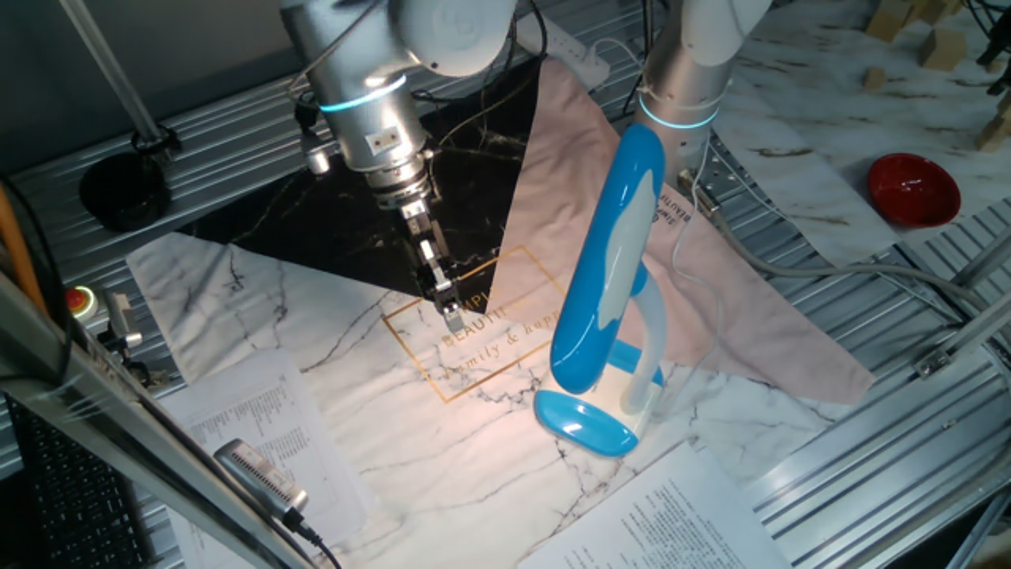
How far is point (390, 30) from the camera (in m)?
0.722
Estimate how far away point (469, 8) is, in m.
0.642
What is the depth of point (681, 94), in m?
1.050
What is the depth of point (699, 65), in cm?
100.0
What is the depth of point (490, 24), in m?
0.652
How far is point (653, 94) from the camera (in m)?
1.085
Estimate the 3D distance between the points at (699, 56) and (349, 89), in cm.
49.3
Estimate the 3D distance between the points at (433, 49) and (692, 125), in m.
0.572
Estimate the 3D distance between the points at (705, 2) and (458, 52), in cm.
40.2
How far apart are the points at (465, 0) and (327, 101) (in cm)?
21.0
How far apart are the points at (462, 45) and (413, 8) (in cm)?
5.2
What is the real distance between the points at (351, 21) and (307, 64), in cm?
7.0
